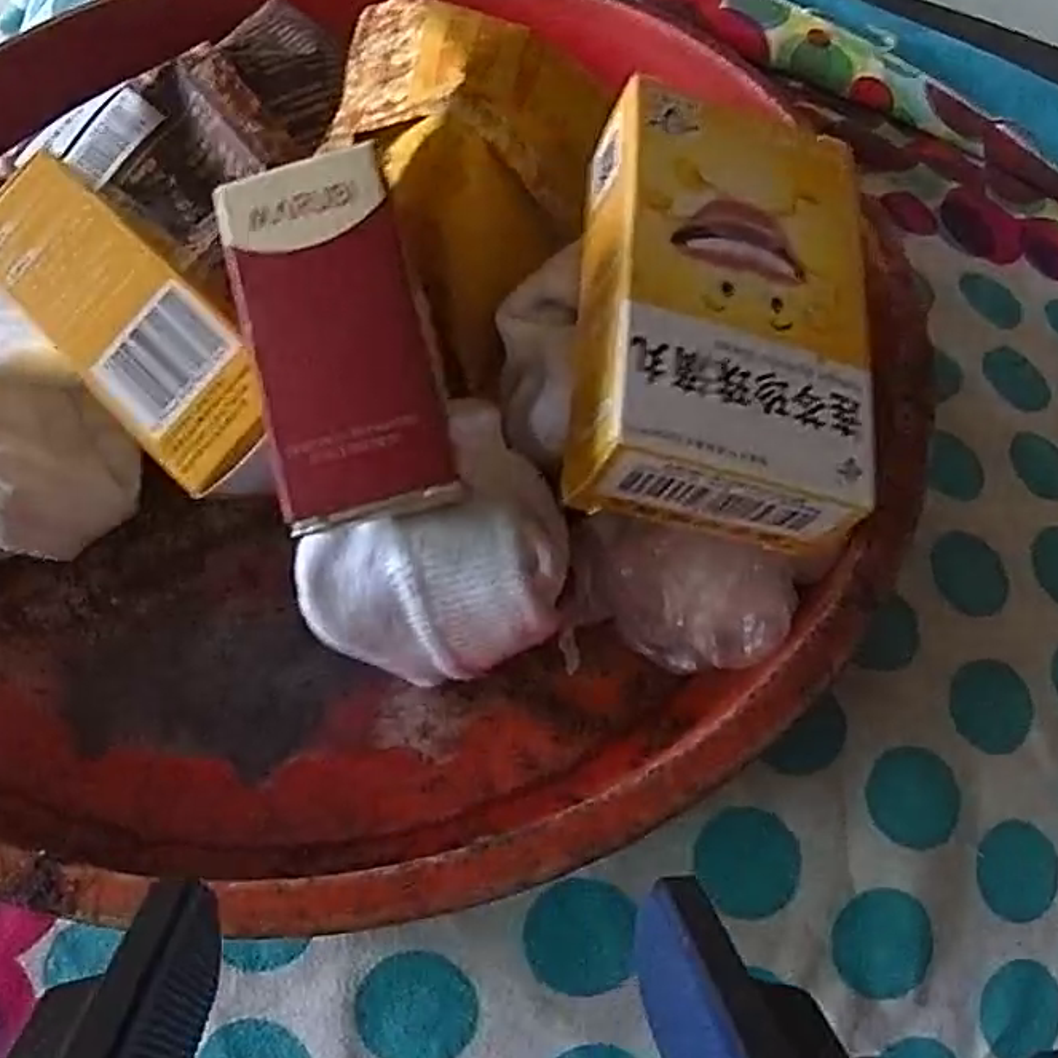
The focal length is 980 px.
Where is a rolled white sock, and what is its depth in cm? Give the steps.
Position in the image: (434, 584)
Opposite edges: (348, 655), (545, 480)
Apparent span = √((545 - 348)² + (655 - 480)²) = 264 px
Real span ≈ 5.1 cm
Distance from the camera = focal length · real span / apparent span = 980 · 5.1 / 264 = 18.9 cm
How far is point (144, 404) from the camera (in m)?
0.187
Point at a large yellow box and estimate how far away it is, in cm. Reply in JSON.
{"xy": [730, 329], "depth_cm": 16.0}
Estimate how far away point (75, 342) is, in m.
0.188
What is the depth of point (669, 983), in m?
0.104
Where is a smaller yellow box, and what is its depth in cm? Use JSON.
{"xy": [123, 321], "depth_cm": 18.5}
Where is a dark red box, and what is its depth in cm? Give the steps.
Position in the image: (347, 361)
Opposite edges: (254, 358), (427, 319)
Apparent span = √((427 - 254)² + (358 - 319)²) = 177 px
Real span ≈ 2.9 cm
Distance from the camera = focal length · real span / apparent span = 980 · 2.9 / 177 = 16.1 cm
